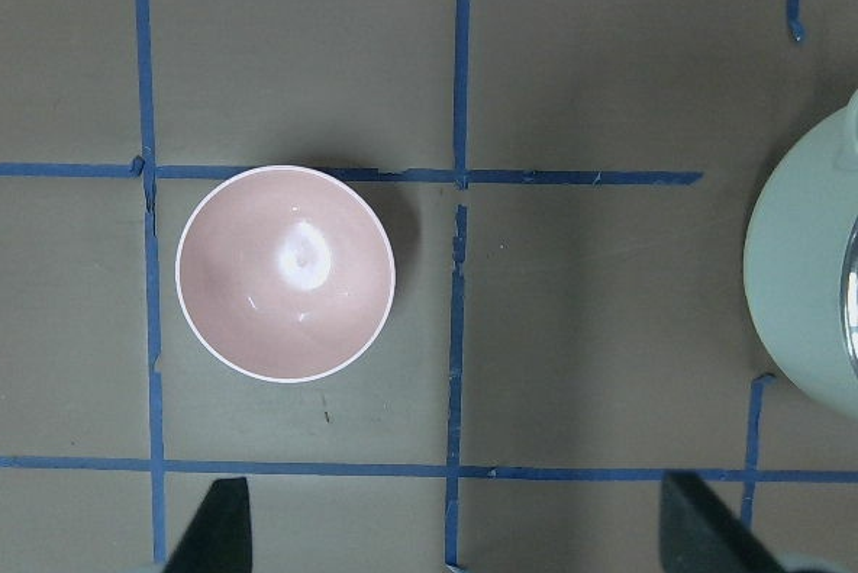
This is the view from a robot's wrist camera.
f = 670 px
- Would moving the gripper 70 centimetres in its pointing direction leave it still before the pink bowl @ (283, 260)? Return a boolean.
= false
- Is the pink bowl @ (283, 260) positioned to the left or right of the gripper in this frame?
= left
